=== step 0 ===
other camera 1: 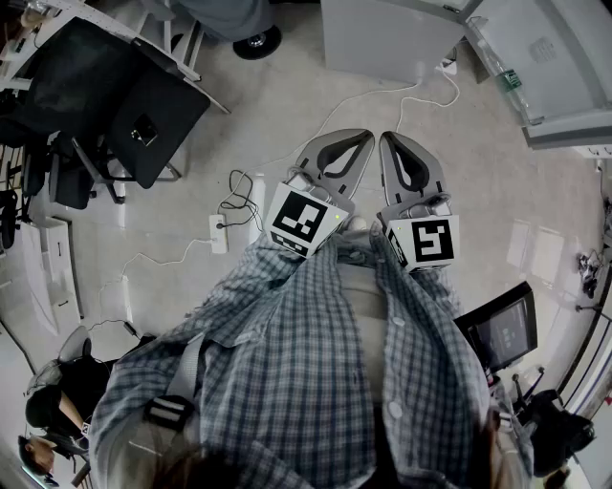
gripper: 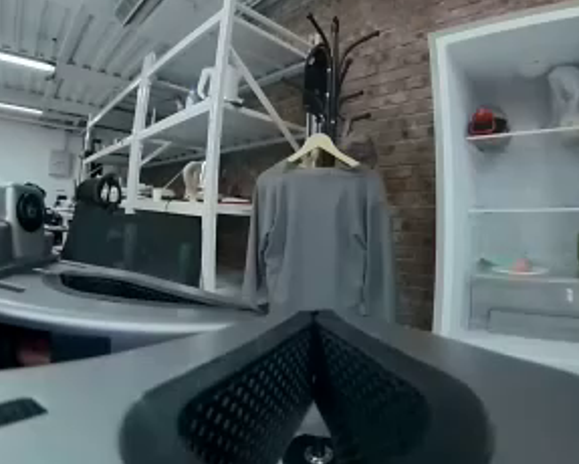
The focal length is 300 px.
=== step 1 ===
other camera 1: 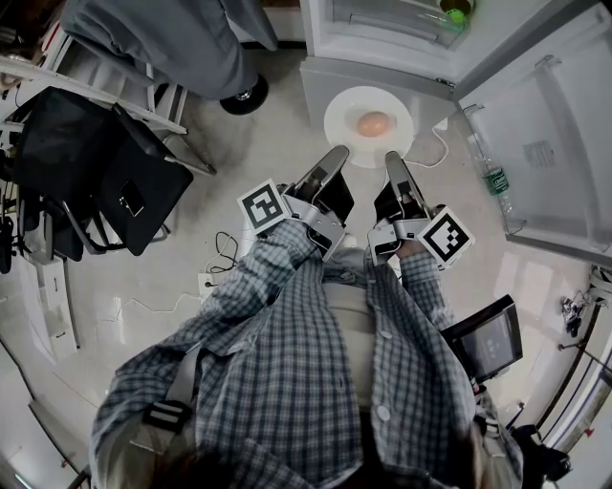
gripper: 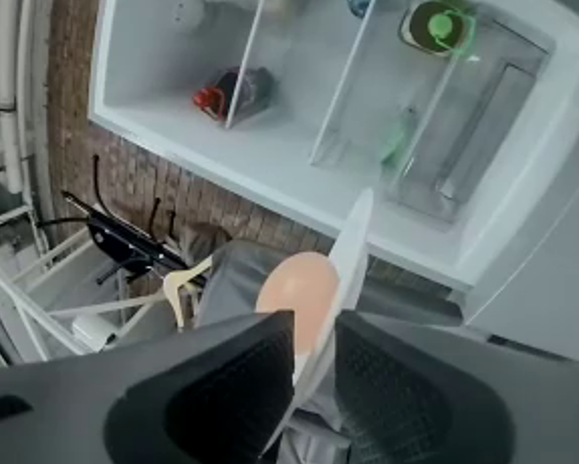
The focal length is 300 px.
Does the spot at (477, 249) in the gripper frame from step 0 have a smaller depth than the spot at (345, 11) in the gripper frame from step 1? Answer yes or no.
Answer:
no
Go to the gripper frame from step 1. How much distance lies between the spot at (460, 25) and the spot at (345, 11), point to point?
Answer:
about 15.8 inches
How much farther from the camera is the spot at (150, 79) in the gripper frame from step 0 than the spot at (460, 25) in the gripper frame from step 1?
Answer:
55.0 inches
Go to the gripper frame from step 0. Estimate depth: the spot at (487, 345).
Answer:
about 24.2 inches
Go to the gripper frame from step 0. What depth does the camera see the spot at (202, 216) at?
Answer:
about 45.2 inches
